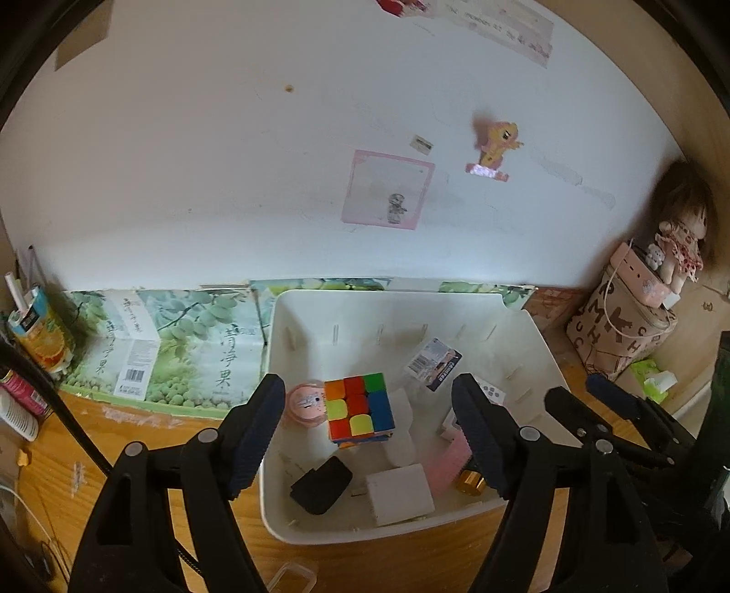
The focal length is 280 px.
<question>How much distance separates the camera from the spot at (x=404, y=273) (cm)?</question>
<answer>Its depth is about 30.4 cm.</answer>
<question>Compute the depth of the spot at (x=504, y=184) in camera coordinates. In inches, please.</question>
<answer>Close to 9.4 in.</answer>
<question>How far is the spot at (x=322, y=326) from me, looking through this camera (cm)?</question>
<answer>Roughly 33.7 cm from the viewpoint.</answer>
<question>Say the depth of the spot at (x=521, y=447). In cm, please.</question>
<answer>6.8 cm or so.</answer>
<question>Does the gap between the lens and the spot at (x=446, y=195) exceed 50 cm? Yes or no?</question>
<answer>No</answer>
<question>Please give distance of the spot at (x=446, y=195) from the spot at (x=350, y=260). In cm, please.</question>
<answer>It comes to 11.5 cm.</answer>
